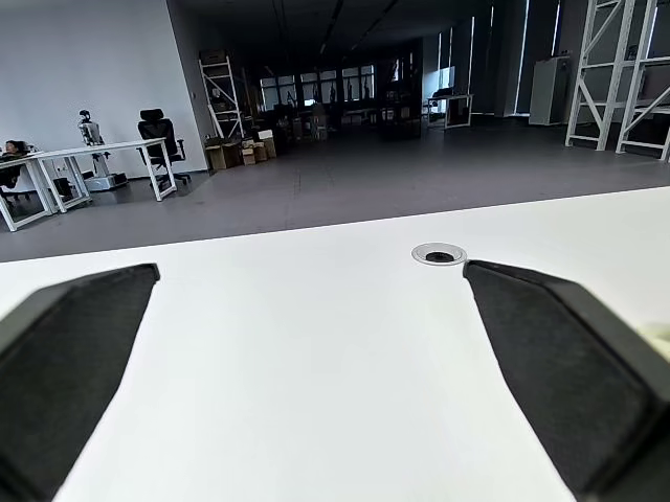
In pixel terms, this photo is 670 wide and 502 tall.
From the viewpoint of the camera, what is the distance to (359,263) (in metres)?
0.423

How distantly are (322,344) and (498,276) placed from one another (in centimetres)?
21.4

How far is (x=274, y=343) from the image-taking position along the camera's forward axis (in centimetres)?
28.4

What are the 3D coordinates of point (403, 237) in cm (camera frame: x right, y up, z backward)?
(11.0, 4.2, -49.5)

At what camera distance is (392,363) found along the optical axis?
247 mm

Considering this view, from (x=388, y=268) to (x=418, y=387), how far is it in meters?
0.197

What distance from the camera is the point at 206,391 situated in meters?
0.240

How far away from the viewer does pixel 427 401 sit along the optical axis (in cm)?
21.2

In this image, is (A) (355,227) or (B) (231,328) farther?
(A) (355,227)

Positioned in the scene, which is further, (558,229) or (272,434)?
(558,229)

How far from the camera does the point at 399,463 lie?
0.580 feet

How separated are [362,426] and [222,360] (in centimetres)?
13.5

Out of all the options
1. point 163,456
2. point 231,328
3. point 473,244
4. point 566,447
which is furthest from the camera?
point 473,244

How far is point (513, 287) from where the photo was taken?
2.89 inches

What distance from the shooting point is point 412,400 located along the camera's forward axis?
214 mm

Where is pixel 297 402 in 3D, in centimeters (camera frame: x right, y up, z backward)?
(-2.5, -9.7, -22.3)

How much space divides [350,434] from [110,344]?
16.1 centimetres

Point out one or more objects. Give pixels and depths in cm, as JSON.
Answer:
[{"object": "grommet", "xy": [441, 255], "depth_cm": 41.9}]
